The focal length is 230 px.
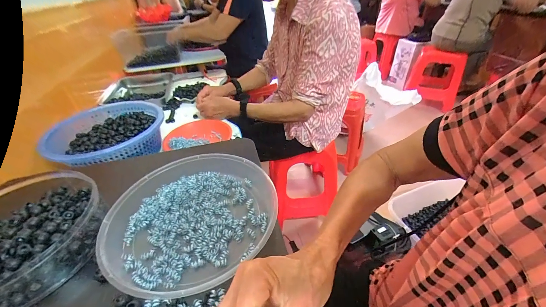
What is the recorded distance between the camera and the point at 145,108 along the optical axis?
71.4cm

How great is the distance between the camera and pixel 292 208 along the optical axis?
1.122 m

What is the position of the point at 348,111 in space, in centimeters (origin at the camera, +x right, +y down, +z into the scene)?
(39.9, -21.9, 121.4)

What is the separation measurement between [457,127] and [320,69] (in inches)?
18.46

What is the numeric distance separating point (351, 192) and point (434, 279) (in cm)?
12.5

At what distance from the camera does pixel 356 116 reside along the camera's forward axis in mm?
1295

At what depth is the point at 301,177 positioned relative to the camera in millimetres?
1537

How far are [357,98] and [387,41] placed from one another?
4.795 feet

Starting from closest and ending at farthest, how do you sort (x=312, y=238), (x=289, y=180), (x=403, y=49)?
(x=312, y=238)
(x=289, y=180)
(x=403, y=49)

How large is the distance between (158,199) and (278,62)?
72.4 centimetres

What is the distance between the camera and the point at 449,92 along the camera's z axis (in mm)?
2023

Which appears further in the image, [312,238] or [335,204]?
[312,238]

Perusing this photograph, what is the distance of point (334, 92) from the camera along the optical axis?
0.793 metres

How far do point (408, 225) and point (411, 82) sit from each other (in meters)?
1.699

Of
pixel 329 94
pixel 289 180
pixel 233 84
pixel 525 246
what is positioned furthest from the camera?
pixel 289 180

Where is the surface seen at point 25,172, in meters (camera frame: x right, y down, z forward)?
(-0.818, 0.062, 0.763)

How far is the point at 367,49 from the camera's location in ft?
7.270

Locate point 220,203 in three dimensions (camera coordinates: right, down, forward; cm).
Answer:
(-8.2, 7.9, 36.2)

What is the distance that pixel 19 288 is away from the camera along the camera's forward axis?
10.28 inches

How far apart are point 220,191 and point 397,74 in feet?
8.819

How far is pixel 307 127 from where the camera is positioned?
83.4 centimetres

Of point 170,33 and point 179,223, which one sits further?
point 170,33

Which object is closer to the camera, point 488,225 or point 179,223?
point 488,225
